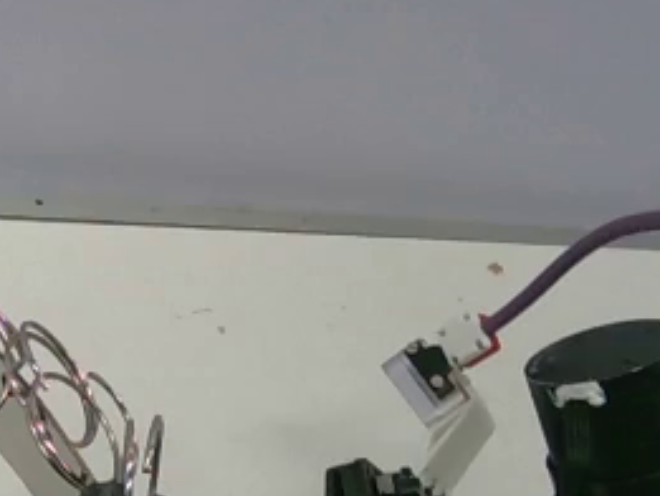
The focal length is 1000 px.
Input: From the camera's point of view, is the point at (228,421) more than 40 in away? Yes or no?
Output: No
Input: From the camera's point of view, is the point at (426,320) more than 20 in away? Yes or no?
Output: Yes
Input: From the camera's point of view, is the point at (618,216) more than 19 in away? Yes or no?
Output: Yes
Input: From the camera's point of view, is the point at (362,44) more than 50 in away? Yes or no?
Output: No
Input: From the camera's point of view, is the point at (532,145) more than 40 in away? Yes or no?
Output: No
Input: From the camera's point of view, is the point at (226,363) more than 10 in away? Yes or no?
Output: Yes
